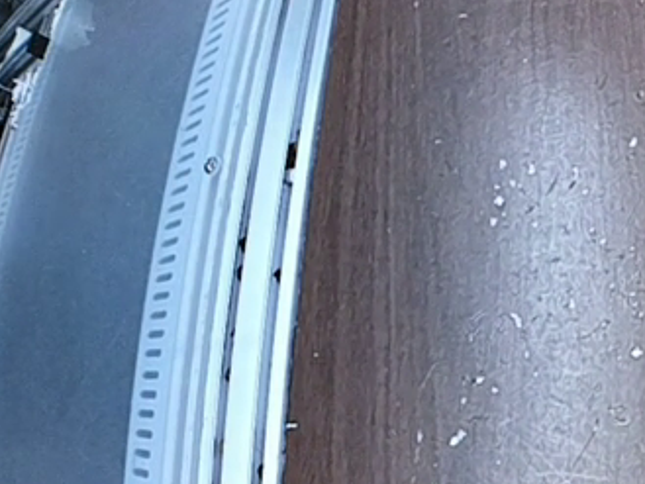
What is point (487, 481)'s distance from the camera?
0.694 ft

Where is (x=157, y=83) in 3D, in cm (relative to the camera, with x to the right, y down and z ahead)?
(-12.5, -11.6, 47.8)

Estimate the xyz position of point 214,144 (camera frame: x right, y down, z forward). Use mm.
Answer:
(-65, -58, 391)

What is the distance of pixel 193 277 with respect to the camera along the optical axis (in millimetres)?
363

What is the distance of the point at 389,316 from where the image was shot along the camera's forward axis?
0.27 metres

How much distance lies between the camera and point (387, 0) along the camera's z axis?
331mm

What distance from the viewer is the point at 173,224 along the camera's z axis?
0.40 meters

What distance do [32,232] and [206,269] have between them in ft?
0.99

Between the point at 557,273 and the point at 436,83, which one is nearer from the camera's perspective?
the point at 557,273

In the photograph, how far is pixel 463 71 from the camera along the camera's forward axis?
0.910 feet

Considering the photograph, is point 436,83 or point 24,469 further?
point 24,469

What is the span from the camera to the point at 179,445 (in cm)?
33.1

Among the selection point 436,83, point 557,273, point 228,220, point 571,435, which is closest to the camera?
point 571,435

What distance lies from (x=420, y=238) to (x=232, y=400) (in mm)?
125

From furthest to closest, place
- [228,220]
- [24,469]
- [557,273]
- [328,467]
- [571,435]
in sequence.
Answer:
[24,469] → [228,220] → [328,467] → [557,273] → [571,435]

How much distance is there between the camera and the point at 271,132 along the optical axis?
359 millimetres

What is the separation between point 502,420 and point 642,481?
5.4cm

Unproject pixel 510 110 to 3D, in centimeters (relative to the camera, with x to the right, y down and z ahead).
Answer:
(7.4, -5.3, 25.3)

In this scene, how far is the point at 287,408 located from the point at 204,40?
0.27 m

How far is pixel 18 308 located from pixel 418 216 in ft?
1.40

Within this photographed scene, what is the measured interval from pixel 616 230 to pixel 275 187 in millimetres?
183

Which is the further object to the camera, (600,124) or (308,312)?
(308,312)

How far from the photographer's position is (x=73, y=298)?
0.47 meters
